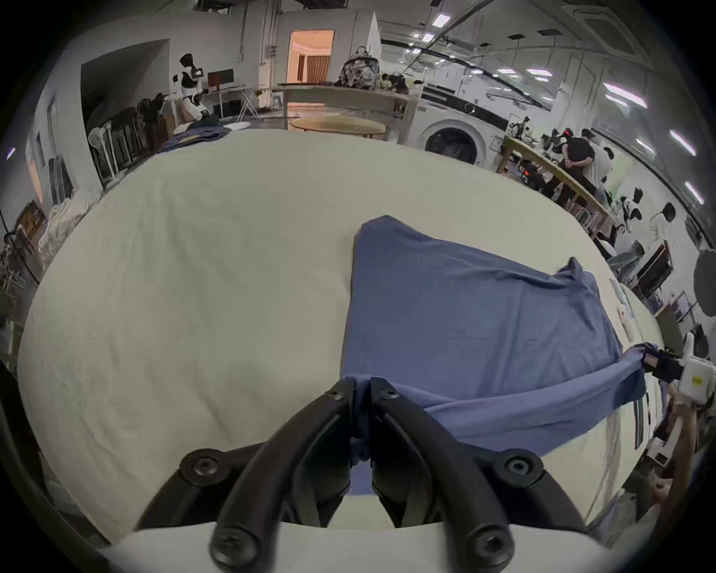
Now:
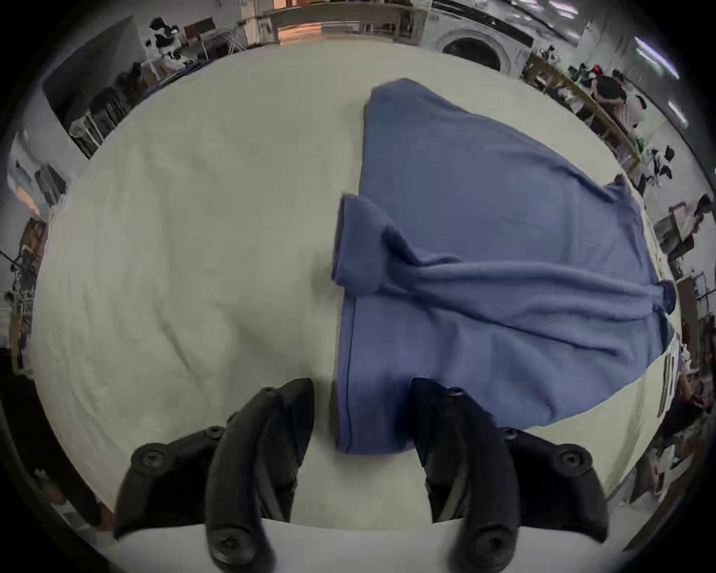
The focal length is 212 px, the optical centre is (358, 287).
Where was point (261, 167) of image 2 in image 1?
[282, 303]
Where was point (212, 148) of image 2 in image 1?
[237, 267]
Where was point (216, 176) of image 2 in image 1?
[244, 301]
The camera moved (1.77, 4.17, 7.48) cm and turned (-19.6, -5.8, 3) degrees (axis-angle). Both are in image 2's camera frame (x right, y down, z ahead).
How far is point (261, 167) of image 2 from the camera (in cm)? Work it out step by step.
Match in image 1: (282, 303)
Lens distortion: too large to triangulate
Depth by eye ≈ 14.0 cm
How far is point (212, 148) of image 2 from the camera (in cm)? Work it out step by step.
Match in image 1: (237, 267)
Lens distortion: too large to triangulate
Depth by eye ≈ 14.7 cm
